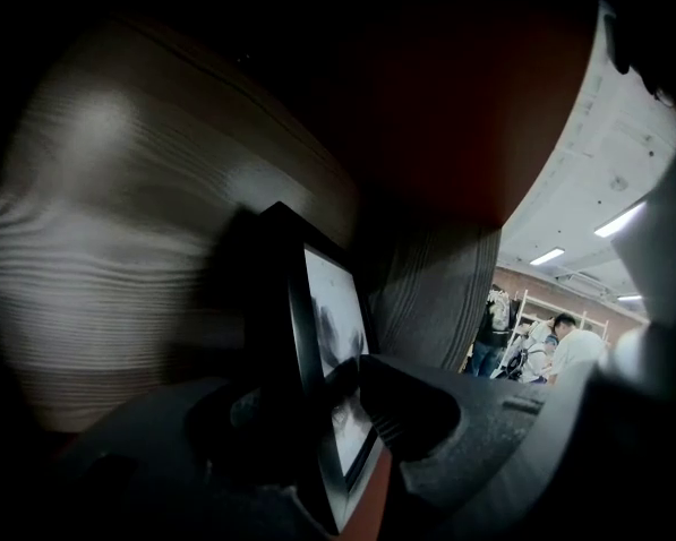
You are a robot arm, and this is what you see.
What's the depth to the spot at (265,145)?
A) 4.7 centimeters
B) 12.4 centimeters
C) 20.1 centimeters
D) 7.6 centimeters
D) 7.6 centimeters
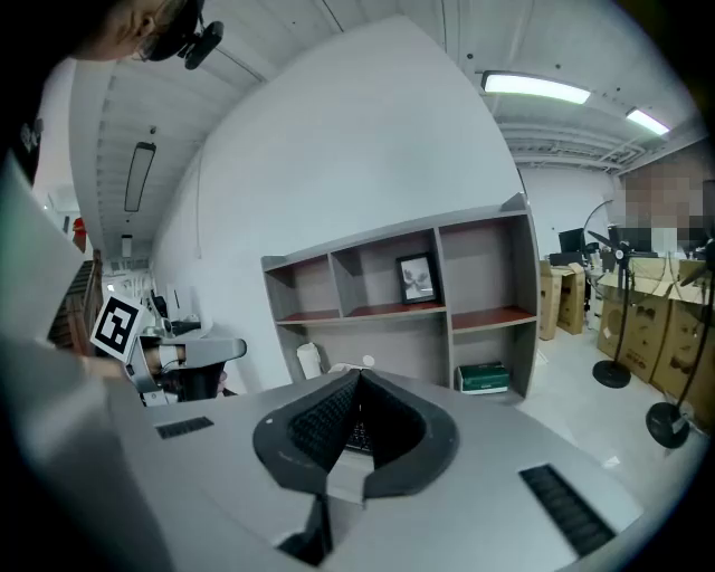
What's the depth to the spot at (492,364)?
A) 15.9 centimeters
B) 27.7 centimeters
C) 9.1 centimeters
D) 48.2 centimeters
D) 48.2 centimeters
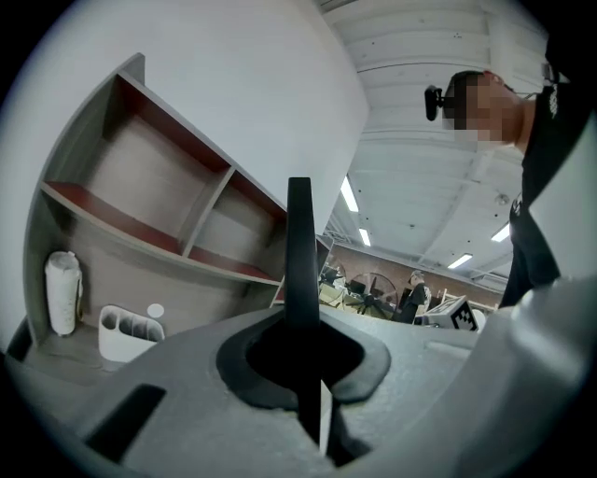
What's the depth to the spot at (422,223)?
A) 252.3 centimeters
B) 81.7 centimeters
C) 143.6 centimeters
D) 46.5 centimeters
A) 252.3 centimeters
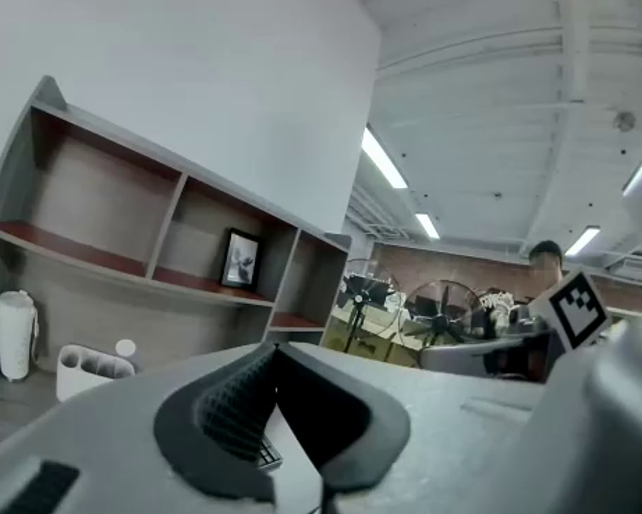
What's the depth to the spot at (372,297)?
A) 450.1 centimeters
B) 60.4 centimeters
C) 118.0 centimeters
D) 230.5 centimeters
D) 230.5 centimeters
